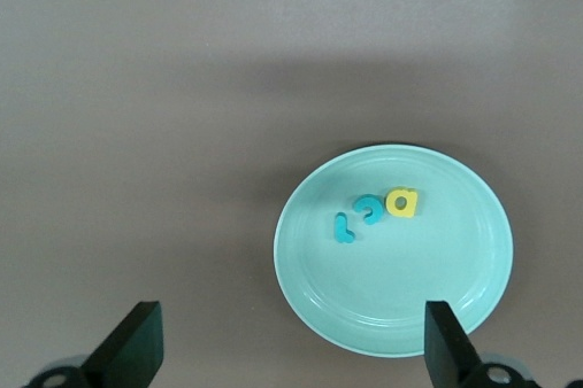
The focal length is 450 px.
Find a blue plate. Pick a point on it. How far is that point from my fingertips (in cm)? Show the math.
Where the fingertips would meet: pixel (295, 310), depth ~ 16.4 cm
Blue plate: pixel (361, 292), depth ~ 40.2 cm
Forward = object depth - fingertip depth = 40.2 - 16.4 = 23.8 cm
Right of the fingertips ~ 4.5 cm
Down from the fingertips ~ 7.3 cm
Total distance = sqrt(forward**2 + right**2 + down**2) = sqrt(23.8**2 + 4.5**2 + 7.3**2) = 25.3 cm
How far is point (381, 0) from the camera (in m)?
0.346
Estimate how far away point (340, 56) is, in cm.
35.9
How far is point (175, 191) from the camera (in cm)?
40.0
